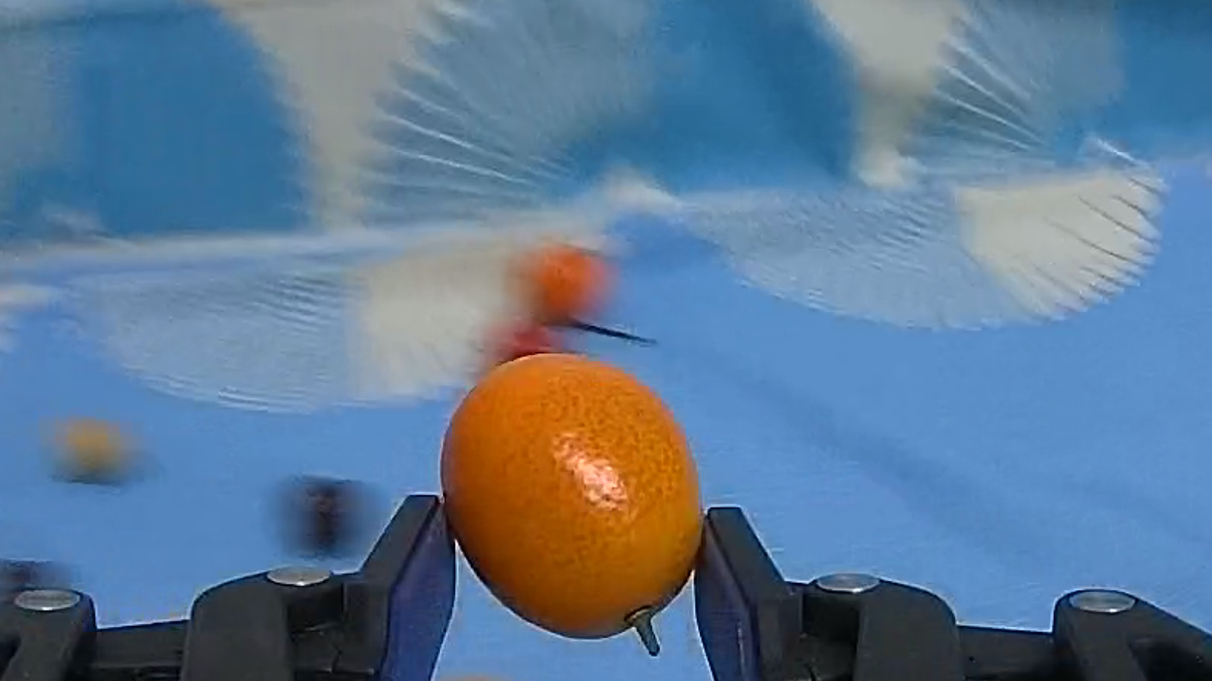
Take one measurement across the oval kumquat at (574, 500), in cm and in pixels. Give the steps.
Physical span ≈ 3.6 cm
Endpoints: (526, 355), (618, 632)
Apparent span = √((618 − 526)² + (632 − 355)²) = 292 px
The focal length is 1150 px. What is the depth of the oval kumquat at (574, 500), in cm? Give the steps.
Distance = focal length × physical span ÷ apparent span = 1150 × 3.6 ÷ 292 = 14.2 cm
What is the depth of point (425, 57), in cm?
58.0
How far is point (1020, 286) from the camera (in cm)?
52.8
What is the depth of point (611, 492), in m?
0.129
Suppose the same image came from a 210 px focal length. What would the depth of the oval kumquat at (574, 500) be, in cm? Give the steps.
Distance = focal length × physical span ÷ apparent span = 210 × 3.6 ÷ 292 = 2.6 cm
